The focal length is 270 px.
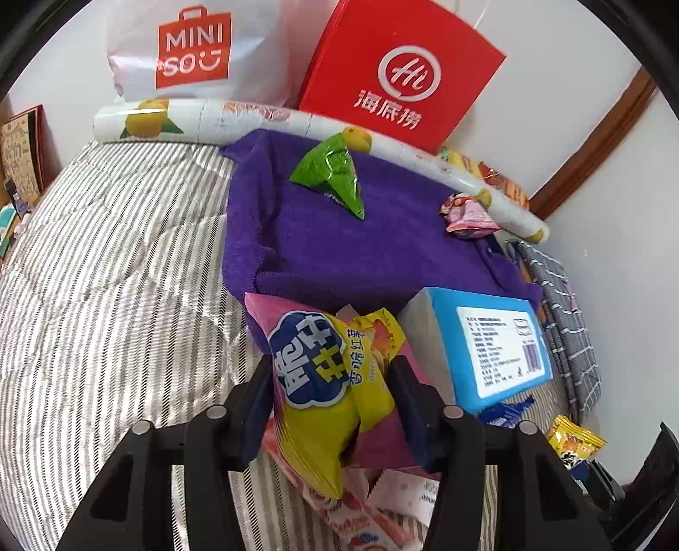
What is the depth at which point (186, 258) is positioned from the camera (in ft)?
0.576

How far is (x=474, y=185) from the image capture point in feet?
1.224

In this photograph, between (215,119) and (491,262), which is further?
(491,262)

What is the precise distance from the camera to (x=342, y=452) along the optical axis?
88mm

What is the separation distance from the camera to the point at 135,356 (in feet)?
0.400

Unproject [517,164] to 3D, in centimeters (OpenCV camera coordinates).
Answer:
(44.9, -29.0, 51.9)

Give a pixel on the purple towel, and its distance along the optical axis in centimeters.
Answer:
[339, 235], 24.3 centimeters

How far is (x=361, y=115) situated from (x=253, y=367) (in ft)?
1.095

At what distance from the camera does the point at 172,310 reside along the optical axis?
0.150m

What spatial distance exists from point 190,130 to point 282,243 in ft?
0.597

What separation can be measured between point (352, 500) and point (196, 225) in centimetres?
22.4

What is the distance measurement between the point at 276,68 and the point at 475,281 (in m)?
0.359

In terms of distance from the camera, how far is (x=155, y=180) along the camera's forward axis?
0.673 ft

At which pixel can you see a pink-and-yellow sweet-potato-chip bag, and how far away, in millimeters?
(321, 374), 95 millimeters

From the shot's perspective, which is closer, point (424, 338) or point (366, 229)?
point (424, 338)

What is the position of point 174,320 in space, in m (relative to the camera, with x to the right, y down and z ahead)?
(-0.107, 0.028, 0.147)

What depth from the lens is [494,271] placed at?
0.317 m

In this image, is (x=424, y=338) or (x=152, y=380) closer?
(x=152, y=380)

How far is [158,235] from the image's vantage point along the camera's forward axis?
6.96 inches

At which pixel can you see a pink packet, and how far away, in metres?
(468, 214), 0.301 metres

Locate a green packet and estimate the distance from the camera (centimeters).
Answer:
[332, 175], 24.4 centimeters
